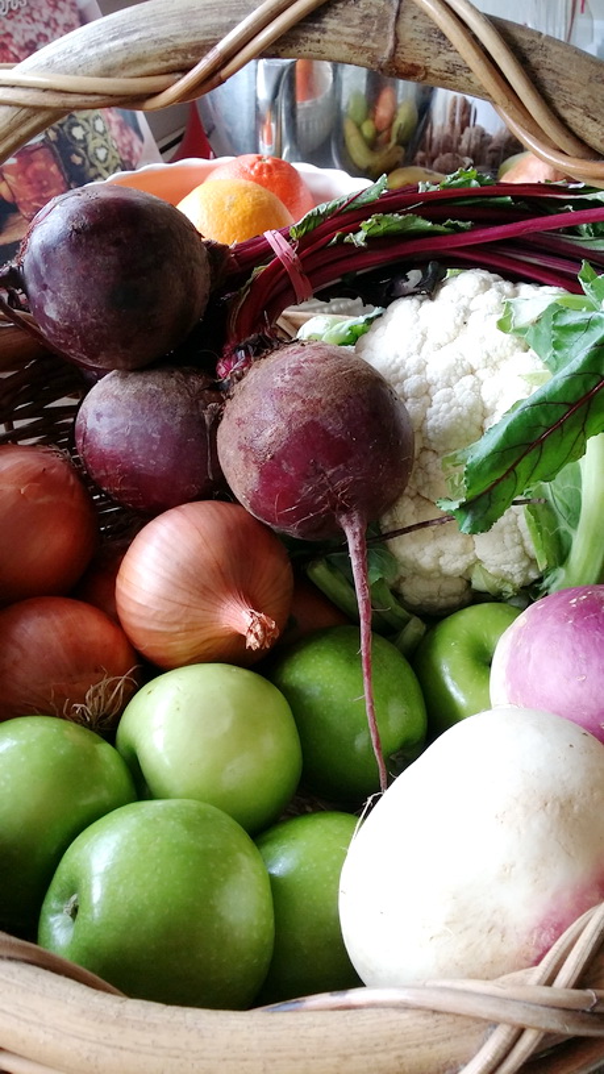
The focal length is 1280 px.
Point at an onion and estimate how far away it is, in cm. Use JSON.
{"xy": [204, 586], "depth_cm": 54.1}
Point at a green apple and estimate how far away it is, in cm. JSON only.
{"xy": [165, 904], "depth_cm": 43.1}
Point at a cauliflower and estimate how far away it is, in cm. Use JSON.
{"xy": [450, 419], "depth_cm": 59.8}
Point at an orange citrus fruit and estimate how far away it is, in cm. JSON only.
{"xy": [233, 209], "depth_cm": 74.7}
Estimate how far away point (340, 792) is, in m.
0.556
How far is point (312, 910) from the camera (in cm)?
46.9
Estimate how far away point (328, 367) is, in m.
0.538
